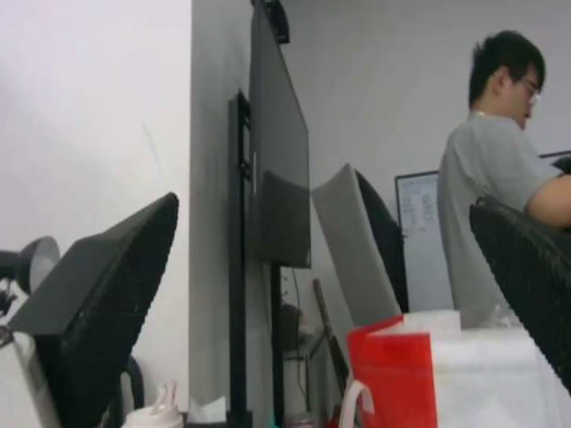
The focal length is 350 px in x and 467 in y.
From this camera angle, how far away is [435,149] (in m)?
3.182

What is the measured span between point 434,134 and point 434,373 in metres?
3.228

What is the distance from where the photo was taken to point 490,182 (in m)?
1.022

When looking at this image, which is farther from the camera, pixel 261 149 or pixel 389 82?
pixel 389 82

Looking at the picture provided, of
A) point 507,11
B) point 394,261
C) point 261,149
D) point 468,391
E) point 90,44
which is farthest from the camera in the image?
point 507,11

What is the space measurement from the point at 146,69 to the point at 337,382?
2.750 meters

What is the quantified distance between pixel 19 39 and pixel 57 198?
1.492 feet

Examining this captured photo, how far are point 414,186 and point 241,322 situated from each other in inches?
85.47

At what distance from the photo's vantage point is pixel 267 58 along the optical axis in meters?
1.056

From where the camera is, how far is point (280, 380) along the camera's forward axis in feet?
5.140

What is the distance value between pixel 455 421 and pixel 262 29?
918 mm

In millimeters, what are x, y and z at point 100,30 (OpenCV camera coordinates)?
(-589, -439, 1113)

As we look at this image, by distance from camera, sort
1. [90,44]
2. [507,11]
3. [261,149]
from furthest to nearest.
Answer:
1. [507,11]
2. [90,44]
3. [261,149]

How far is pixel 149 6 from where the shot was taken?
42.71 inches

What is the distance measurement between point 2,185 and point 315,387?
2246mm

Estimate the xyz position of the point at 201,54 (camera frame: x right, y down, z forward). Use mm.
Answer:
(-267, -382, 1111)

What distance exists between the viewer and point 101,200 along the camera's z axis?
41.52 inches

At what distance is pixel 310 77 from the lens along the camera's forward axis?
3.563 meters

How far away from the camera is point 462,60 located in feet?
10.522

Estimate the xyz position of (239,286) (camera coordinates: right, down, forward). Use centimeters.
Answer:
(-13.7, 16.4, 105.8)

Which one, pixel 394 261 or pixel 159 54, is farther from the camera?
pixel 394 261

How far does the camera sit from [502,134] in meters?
1.028

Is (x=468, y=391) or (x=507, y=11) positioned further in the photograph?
(x=507, y=11)
